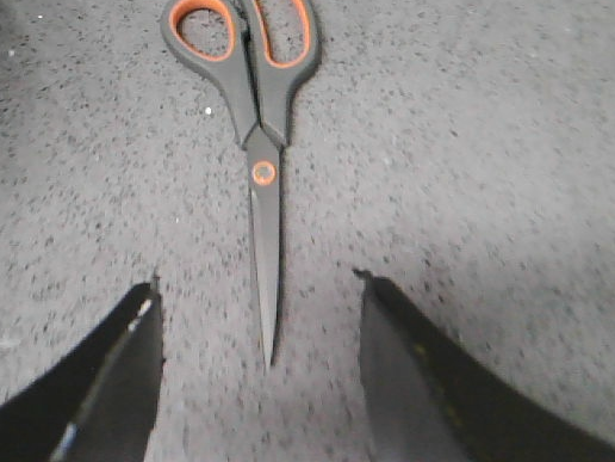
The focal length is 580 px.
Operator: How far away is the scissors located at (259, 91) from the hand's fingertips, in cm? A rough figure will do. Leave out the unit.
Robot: 18
